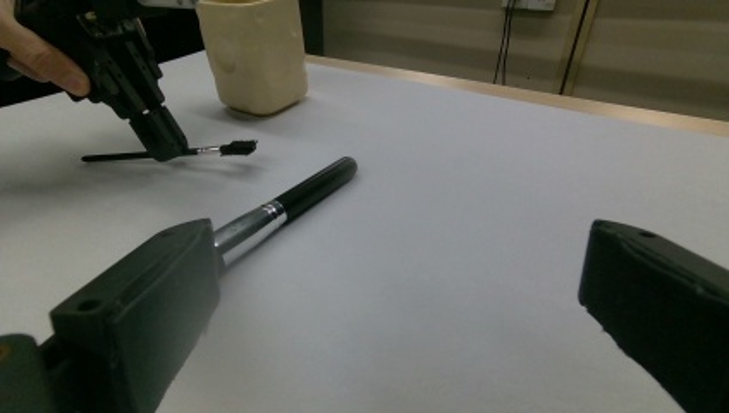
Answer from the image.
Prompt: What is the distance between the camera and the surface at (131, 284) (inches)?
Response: The camera is 2.4 in from the surface at (131, 284).

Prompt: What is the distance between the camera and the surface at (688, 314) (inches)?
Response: The camera is 2.4 in from the surface at (688, 314).

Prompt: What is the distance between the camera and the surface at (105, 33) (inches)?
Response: The camera is 10.4 in from the surface at (105, 33).

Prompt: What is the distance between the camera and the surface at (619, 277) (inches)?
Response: The camera is 3.0 in from the surface at (619, 277).

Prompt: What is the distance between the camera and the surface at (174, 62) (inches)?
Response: The camera is 22.9 in from the surface at (174, 62).

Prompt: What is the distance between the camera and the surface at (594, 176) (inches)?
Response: The camera is 11.2 in from the surface at (594, 176).

